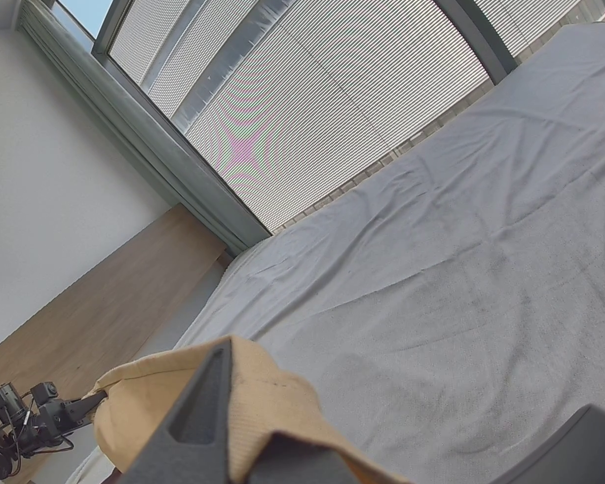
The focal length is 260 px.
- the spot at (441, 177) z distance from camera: 64.9 centimeters.
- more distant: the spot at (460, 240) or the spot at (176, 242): The spot at (176, 242).
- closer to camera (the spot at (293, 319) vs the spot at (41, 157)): The spot at (293, 319).
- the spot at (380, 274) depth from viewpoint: 54.9 centimeters.
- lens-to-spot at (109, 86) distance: 98.0 centimeters.
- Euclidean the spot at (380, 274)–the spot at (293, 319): 23.3 centimeters.
